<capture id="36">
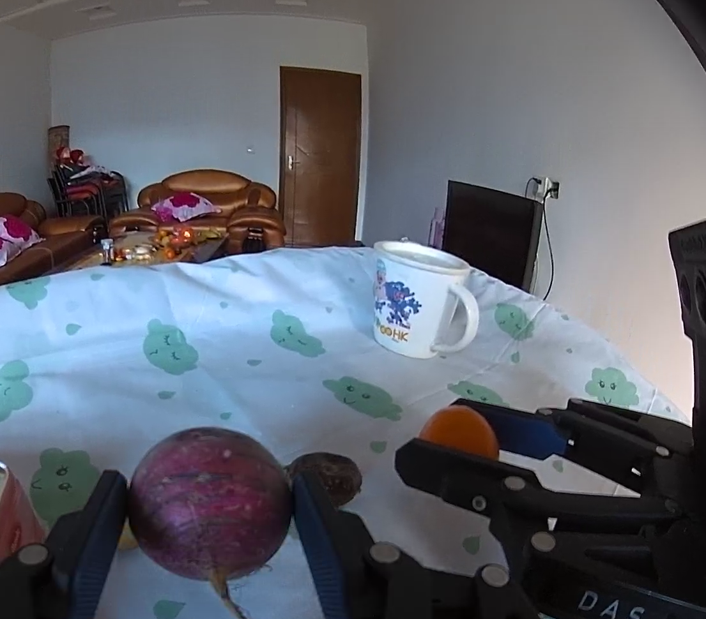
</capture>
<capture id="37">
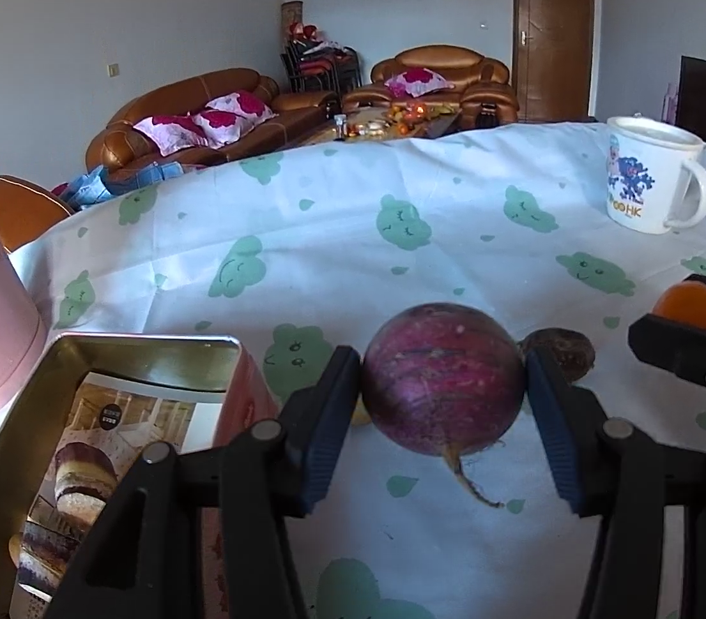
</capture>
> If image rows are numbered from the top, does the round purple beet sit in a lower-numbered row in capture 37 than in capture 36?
yes
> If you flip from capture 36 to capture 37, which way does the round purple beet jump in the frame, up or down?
up
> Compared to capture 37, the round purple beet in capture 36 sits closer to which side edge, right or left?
left
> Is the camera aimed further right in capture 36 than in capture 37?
yes
